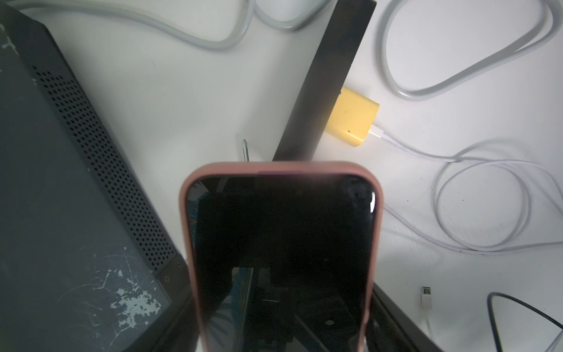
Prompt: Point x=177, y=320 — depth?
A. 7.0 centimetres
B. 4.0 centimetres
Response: A

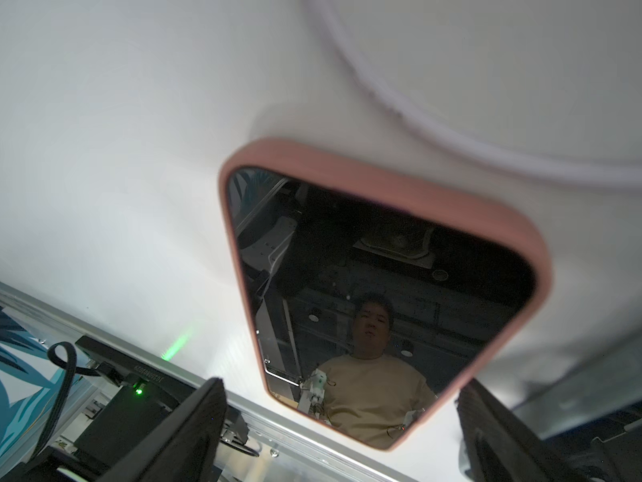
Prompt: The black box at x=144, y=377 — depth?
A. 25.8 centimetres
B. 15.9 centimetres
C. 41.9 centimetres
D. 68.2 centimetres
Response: A

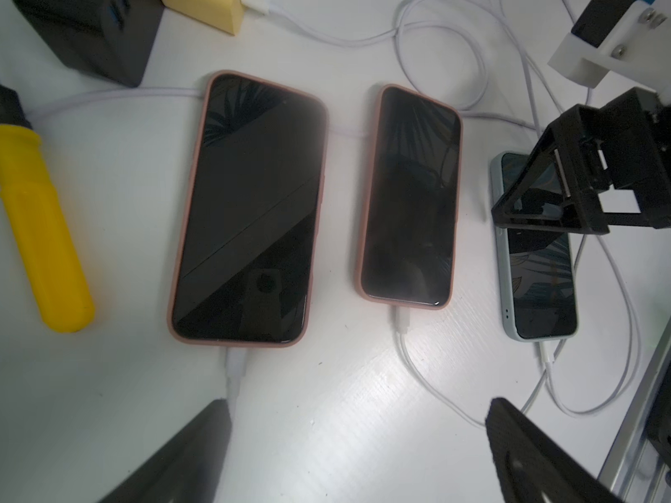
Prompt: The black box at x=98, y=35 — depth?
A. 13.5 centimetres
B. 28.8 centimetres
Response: A

